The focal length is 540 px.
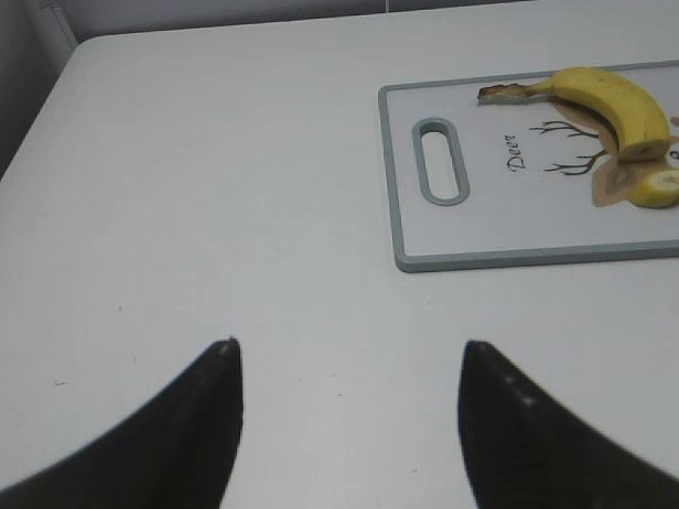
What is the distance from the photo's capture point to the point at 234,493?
0.328 m

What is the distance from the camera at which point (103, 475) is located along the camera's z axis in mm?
70

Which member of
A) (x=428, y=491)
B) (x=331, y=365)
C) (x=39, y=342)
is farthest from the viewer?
(x=39, y=342)

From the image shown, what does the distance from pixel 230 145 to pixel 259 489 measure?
31.7 centimetres

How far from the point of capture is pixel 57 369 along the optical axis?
0.391 meters

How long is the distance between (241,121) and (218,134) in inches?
1.08

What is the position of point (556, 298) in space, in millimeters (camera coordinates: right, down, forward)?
(153, 31, 386)

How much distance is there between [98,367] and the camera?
15.31 inches

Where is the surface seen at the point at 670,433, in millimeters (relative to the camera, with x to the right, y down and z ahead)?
(194, 105, 324)

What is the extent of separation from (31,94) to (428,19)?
0.484 metres

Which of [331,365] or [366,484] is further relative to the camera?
[331,365]

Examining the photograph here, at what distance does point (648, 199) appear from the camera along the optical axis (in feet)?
1.352

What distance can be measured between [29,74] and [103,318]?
408 millimetres

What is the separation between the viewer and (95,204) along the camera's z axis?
491mm

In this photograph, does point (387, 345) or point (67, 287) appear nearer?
point (387, 345)

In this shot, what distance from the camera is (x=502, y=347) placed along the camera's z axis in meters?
0.367

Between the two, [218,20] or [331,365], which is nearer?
[331,365]

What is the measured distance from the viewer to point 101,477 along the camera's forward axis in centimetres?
6.9

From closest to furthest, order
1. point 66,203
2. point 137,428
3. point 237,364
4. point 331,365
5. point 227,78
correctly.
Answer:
point 137,428
point 237,364
point 331,365
point 66,203
point 227,78

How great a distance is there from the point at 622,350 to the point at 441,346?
0.378ft

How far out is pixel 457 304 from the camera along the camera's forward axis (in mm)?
390

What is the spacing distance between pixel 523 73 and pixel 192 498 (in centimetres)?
54.5

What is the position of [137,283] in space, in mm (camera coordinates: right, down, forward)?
(-160, 23, 431)
